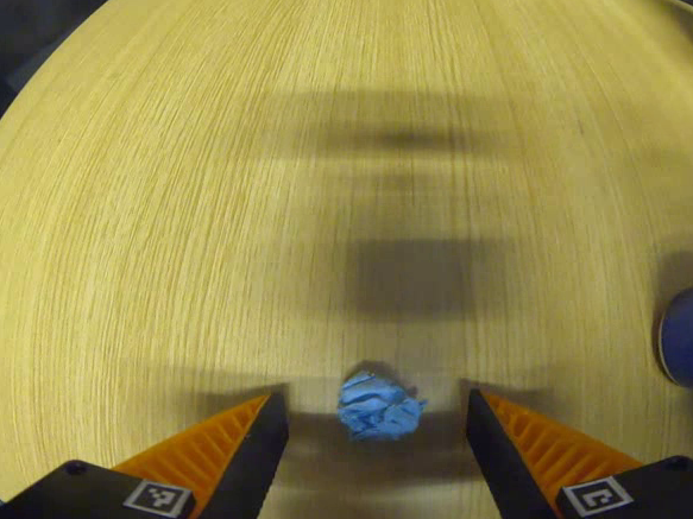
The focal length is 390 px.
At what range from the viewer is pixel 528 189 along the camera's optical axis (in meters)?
0.185

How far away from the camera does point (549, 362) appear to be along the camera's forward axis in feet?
0.505

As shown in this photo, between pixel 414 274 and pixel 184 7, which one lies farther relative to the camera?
pixel 184 7

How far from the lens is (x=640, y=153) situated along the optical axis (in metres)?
0.187

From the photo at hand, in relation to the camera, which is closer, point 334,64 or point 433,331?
point 433,331

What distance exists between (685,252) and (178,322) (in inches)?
11.31

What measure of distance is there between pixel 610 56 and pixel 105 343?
426 millimetres

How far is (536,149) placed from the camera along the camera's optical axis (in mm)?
193

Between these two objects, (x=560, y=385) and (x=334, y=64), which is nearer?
(x=560, y=385)

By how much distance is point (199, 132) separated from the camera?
20.5 cm

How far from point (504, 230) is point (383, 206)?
0.062m

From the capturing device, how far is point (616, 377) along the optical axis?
0.484ft

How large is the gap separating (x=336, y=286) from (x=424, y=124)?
0.383ft

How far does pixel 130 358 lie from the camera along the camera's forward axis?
163 millimetres

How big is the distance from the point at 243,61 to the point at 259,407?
0.240 m

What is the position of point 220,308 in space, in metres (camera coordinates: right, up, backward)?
(-0.059, -0.026, -0.170)

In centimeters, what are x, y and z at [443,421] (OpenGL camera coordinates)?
(4.1, -8.0, -14.7)

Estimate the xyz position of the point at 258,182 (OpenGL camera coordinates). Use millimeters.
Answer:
(-47, 46, -193)

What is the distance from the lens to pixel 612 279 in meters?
0.165

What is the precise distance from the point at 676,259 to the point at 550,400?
4.96 inches

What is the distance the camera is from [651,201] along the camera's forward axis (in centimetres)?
17.6
